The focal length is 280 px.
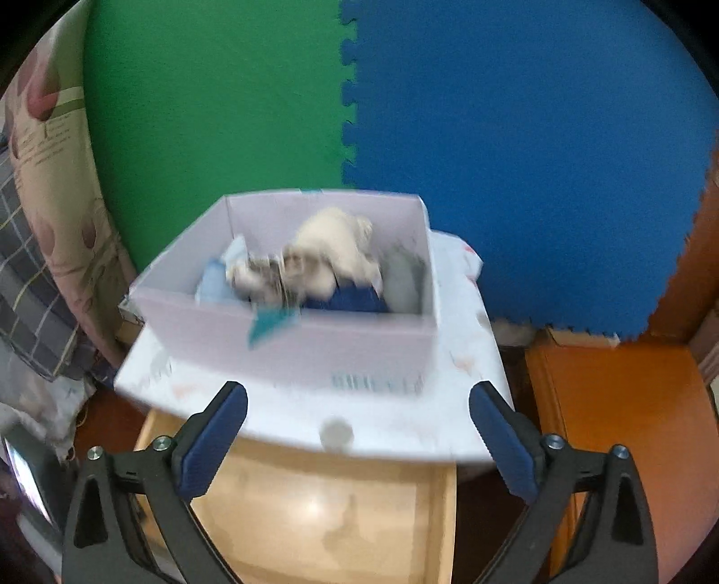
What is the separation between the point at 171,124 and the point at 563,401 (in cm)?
77.3

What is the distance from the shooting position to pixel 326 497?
0.297m

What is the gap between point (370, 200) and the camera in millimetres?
355

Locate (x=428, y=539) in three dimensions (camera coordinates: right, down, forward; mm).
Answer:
(90, 297, 250)

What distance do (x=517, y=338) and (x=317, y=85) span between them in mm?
801

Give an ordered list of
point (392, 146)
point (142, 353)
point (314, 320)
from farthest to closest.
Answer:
point (392, 146) > point (142, 353) > point (314, 320)

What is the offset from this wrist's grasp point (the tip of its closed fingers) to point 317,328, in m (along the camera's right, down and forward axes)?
(-0.030, -0.020, 0.070)

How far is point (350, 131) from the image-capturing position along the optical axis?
1.332 feet

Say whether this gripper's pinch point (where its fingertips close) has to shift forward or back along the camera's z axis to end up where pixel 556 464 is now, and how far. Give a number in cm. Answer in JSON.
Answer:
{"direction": "back", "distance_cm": 7.7}

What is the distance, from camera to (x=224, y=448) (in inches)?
3.15

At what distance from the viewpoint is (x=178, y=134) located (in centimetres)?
39.8

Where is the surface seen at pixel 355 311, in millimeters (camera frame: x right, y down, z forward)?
(-2, 5, 226)

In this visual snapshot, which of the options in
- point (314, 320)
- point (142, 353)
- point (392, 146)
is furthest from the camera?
point (392, 146)

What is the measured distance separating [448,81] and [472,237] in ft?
1.006

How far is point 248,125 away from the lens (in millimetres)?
401

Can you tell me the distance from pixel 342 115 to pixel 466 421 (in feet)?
1.556

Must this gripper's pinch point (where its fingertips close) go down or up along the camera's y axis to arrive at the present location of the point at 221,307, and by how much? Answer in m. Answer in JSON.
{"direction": "up", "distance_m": 0.035}

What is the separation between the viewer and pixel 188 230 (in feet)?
0.961

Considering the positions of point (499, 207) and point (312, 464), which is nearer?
point (312, 464)

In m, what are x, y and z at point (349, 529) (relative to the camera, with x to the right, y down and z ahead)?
(-0.011, 0.283, 0.266)

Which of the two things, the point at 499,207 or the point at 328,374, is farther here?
the point at 499,207

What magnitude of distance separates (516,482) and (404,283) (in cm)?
20.2

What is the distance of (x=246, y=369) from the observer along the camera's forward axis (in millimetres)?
263

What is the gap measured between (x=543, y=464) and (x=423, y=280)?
0.208 m

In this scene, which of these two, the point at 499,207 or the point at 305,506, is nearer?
the point at 305,506

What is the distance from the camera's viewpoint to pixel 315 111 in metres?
0.382

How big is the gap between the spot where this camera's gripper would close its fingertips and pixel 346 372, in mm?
113
